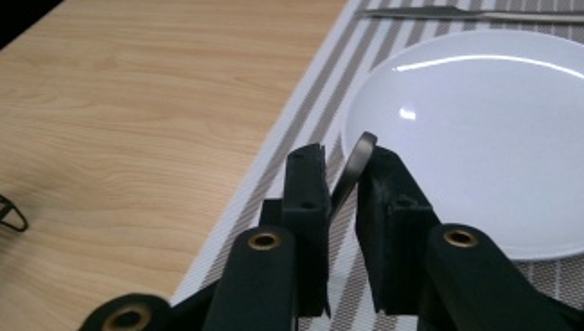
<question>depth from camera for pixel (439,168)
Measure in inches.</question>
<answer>10.3 inches.</answer>
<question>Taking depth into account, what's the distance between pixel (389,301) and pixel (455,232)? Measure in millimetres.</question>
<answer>20 millimetres.</answer>
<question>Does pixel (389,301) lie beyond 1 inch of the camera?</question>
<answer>Yes.</answer>
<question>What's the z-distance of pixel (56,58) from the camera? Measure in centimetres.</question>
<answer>51.3 centimetres.</answer>
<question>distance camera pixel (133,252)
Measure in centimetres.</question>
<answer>29.1 centimetres.</answer>
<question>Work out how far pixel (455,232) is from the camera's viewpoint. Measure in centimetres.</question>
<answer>7.0 centimetres.</answer>
